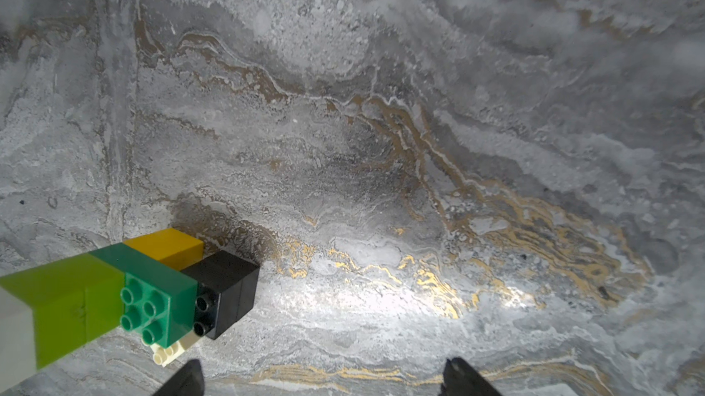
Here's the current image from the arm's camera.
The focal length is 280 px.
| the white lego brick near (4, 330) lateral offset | 5.0 inches to the left |
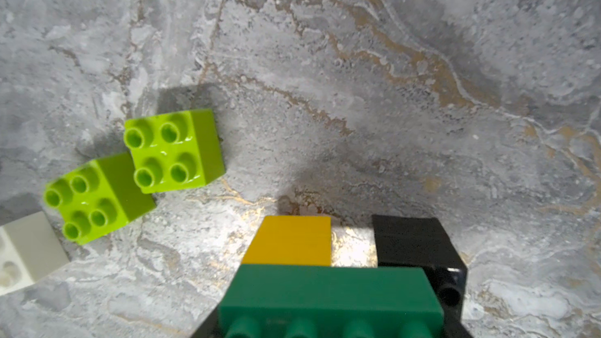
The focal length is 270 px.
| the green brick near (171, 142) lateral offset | 2.6 inches to the left |
